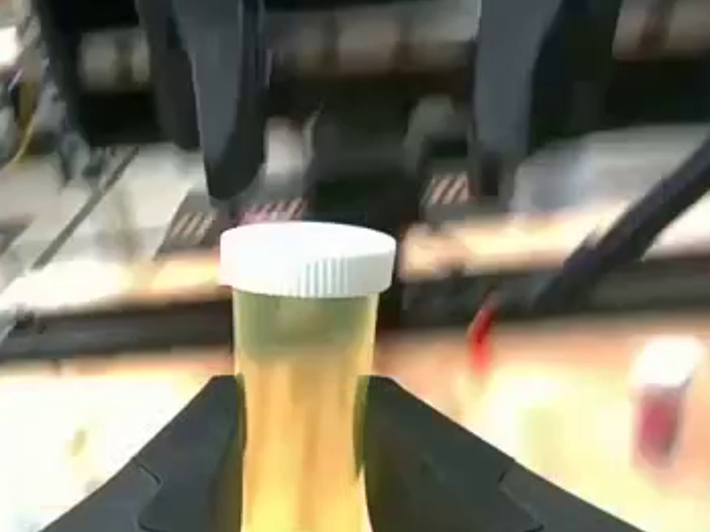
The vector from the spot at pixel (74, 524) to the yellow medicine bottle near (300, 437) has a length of 4.5 cm.
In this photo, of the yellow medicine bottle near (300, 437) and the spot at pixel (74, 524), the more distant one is the yellow medicine bottle near (300, 437).
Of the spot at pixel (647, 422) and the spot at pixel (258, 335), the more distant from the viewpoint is the spot at pixel (647, 422).
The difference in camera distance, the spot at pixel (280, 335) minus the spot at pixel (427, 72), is -9.0 cm.
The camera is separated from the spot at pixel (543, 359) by 47.9 cm.
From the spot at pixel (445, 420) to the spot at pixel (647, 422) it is 34.1 cm.
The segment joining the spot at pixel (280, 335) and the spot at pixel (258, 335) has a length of 0.4 cm.
